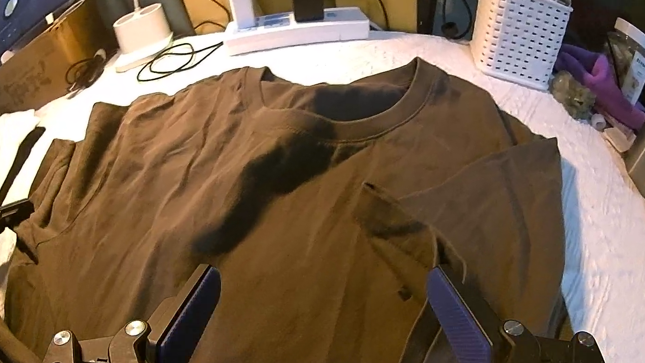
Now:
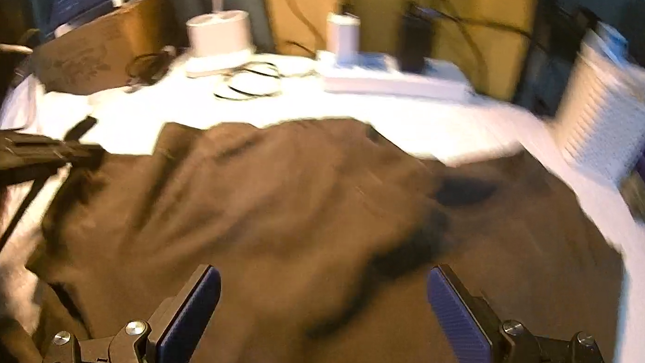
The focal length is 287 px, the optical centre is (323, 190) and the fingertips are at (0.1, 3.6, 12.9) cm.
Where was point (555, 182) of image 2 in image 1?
[471, 91]
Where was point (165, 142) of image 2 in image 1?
[96, 121]
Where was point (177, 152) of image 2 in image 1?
[105, 128]
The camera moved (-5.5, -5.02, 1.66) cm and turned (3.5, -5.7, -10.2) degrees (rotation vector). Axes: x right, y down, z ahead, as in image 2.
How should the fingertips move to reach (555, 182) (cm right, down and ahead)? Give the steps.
Match in image 1: (471, 91)
Lens distortion: too large to triangulate
Estimated depth ≈ 20.8 cm
Right of the camera ≈ 22.2 cm
Down from the camera ≈ -0.8 cm
Offset = (right, down, depth) − fingertips = (22.2, -0.8, 20.8) − (0.1, 3.6, 12.9) = (22.1, -4.4, 7.9) cm
Would closing now pinch that exact spot? no
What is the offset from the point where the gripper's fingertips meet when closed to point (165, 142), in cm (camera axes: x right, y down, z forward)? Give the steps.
Match in image 1: (96, 121)
Lens distortion: too large to triangulate
Estimated depth ≈ 22.6 cm
Right of the camera ≈ -14.1 cm
Down from the camera ≈ -4.3 cm
Offset = (right, down, depth) − fingertips = (-14.1, -4.3, 22.6) − (0.1, 3.6, 12.9) = (-14.2, -7.9, 9.7) cm
Would closing now pinch that exact spot? no
